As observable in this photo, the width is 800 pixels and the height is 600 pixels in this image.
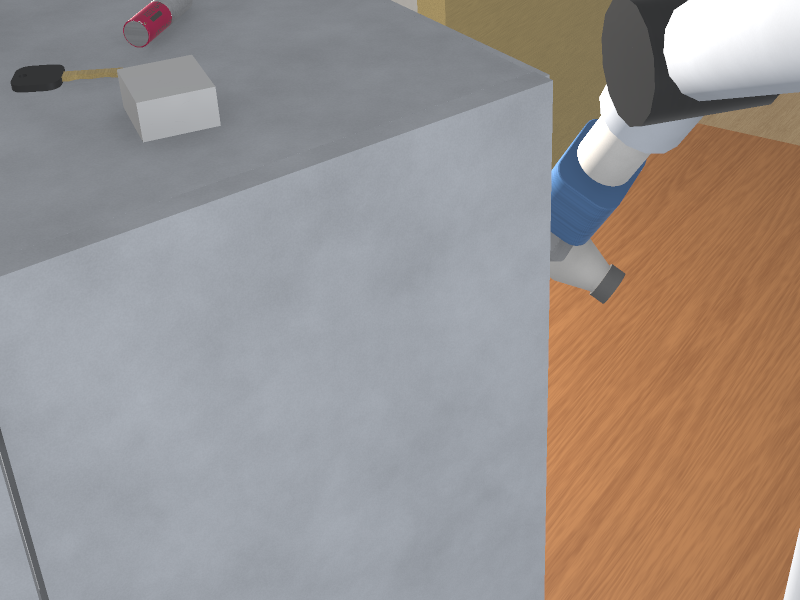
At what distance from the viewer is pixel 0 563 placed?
1.651 ft

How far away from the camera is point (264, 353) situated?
541 millimetres

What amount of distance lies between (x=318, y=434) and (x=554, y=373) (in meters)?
0.916

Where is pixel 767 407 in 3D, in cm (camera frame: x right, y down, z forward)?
(39.9, 11.7, 140.1)

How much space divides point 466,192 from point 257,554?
19.1cm

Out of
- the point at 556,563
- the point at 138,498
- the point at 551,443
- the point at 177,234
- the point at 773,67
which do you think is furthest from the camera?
the point at 551,443

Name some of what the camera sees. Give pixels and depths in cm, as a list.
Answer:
- key (52, 77): 59.2 cm

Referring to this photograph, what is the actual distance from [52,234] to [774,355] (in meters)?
1.149

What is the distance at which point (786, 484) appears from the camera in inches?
51.08

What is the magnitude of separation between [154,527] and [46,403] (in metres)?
0.088

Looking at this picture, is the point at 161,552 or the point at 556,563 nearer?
the point at 161,552

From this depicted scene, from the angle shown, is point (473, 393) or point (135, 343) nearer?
point (135, 343)

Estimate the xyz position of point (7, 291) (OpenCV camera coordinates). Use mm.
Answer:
(-139, -3, 458)

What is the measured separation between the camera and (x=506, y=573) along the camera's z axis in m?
0.714

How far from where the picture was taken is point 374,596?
655 mm

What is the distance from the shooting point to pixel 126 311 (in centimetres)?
49.1

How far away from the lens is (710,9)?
0.706m

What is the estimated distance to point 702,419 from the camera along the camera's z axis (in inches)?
54.69
